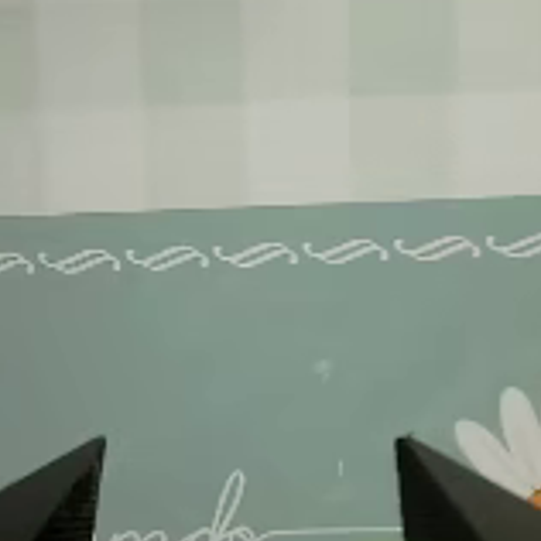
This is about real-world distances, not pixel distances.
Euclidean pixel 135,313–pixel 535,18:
201 millimetres
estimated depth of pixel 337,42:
321 millimetres
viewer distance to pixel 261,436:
334 millimetres
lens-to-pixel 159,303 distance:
331 millimetres
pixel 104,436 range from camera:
335 millimetres
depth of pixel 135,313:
332 millimetres
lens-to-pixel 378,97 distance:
323 millimetres
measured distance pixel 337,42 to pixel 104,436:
191 millimetres
